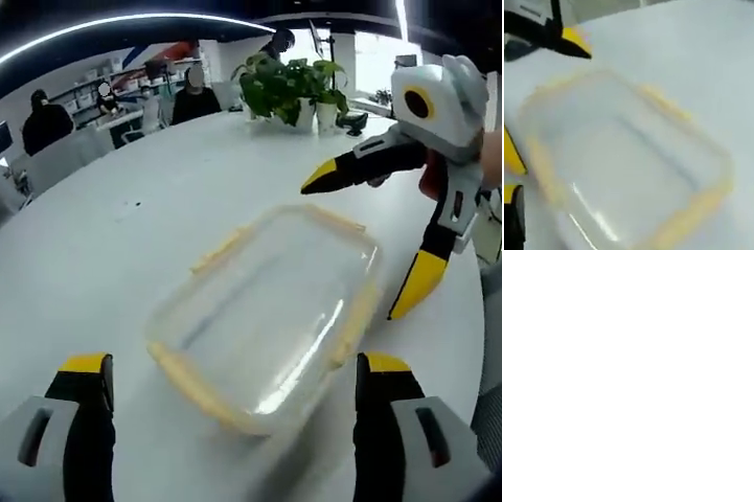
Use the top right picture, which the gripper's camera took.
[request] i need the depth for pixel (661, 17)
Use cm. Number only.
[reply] 56.9
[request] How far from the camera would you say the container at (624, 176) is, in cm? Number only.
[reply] 21.5
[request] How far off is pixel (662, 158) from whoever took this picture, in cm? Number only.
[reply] 22.7
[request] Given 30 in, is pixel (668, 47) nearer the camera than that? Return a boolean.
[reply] True
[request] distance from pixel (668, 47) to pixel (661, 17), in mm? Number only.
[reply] 216
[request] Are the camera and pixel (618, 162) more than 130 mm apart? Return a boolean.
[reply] True
